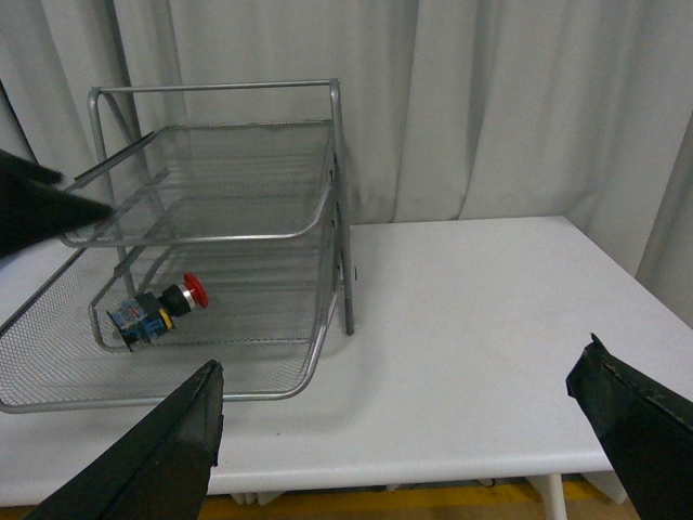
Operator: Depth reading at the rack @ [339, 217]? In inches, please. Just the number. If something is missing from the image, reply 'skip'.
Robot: 19.0
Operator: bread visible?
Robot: No
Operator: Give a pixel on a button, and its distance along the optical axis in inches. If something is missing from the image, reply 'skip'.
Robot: [157, 307], 14.9 in
